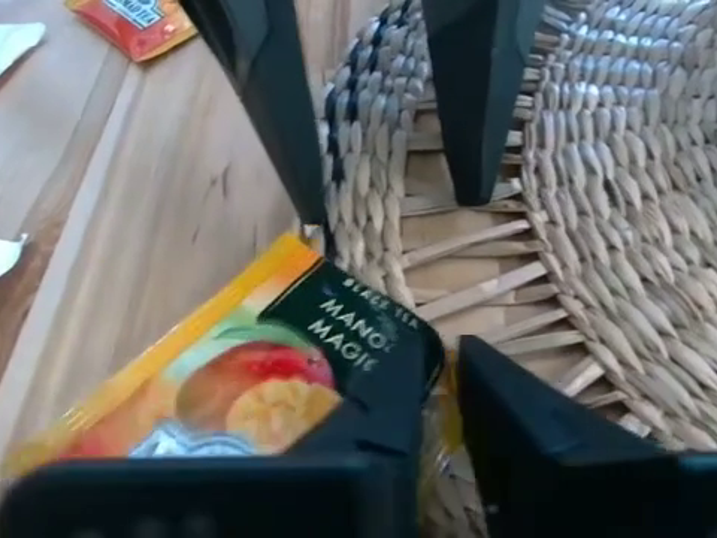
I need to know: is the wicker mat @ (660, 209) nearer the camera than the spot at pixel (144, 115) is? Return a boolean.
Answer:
True
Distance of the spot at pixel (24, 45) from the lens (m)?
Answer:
0.205 m
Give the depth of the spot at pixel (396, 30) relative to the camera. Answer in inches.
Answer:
6.5 in
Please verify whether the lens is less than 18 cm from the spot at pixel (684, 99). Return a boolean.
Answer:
True
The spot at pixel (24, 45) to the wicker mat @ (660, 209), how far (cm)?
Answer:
23.9 cm
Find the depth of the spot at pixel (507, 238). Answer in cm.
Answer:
11.5 cm
